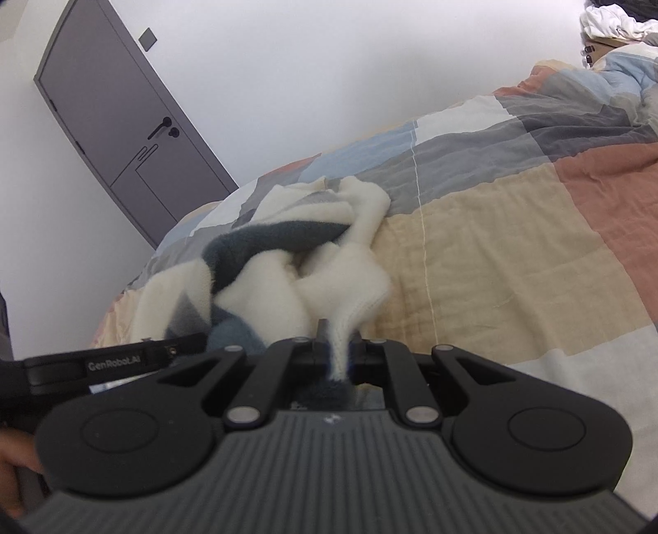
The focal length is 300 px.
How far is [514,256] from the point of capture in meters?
0.256

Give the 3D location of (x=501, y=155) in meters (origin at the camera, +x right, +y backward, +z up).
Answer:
(0.238, -0.367, 0.149)

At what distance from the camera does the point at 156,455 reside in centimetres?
4.0

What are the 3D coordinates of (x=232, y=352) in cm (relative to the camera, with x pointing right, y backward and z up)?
(-3.1, -8.8, -2.9)

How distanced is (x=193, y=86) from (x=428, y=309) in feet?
4.337

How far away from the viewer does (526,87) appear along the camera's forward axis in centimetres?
47.6

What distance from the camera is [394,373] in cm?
7.6

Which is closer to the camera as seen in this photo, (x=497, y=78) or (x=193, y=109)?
(x=497, y=78)

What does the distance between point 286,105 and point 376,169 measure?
77.7 centimetres

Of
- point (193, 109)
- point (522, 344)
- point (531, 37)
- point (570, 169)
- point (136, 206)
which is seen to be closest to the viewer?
point (522, 344)

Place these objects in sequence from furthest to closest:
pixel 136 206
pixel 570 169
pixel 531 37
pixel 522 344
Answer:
pixel 136 206 > pixel 531 37 > pixel 570 169 > pixel 522 344

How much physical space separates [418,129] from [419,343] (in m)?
0.469

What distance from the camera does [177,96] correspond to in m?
1.098

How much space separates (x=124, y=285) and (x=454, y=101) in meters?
1.972

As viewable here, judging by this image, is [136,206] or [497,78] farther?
[136,206]

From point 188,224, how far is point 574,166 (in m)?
0.974

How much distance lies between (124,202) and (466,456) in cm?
202.8

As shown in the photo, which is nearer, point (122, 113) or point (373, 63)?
point (373, 63)

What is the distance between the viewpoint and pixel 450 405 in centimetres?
7.1

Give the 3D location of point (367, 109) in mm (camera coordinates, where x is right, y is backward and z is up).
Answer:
(131, -1058, 572)

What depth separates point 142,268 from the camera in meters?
1.677

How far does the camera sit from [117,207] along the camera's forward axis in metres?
1.571

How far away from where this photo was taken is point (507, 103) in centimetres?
46.6
